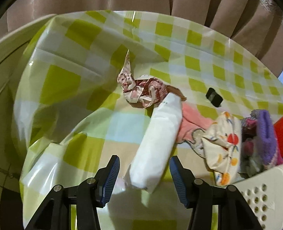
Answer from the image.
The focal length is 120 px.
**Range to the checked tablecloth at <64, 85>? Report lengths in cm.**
About 14 centimeters

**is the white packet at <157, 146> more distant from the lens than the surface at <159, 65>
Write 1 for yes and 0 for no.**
0

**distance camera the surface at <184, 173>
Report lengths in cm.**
About 8 centimeters

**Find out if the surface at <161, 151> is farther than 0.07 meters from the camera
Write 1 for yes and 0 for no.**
1

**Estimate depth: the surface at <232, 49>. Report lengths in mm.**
About 334 millimeters

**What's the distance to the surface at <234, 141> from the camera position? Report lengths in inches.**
About 6 inches

